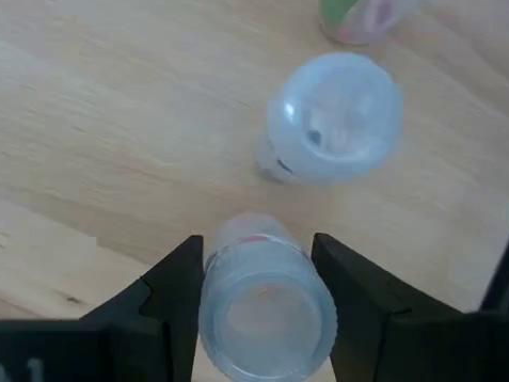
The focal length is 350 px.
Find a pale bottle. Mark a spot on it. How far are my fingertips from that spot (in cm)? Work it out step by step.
Where the fingertips would meet: at (252, 251), depth: about 10.9 cm
Pale bottle: at (268, 312), depth: about 7.9 cm
Forward = object depth - fingertip depth = 7.9 - 10.9 = -3.0 cm
Right of the fingertips: about 0.1 cm
Down from the fingertips: about 0.9 cm
Straight-line distance = sqrt(forward^2 + right^2 + down^2) = sqrt((-3.0)^2 + 0.1^2 + 0.9^2) = 3.1 cm
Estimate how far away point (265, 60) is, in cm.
14.3
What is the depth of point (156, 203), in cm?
14.7
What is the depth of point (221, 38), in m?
0.143
